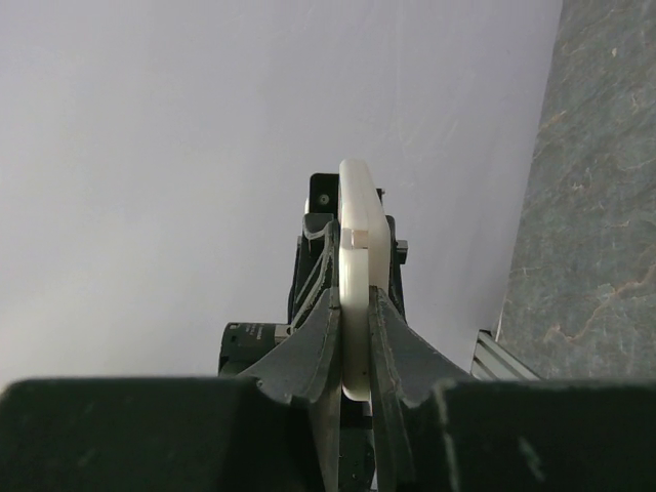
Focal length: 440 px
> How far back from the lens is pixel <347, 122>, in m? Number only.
0.658
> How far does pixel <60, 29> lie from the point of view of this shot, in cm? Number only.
63.8
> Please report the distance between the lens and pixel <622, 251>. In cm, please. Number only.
39.6
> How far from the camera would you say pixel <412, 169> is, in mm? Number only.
666
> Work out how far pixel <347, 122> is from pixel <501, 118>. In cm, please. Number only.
23.5
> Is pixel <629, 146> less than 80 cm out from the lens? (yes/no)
yes
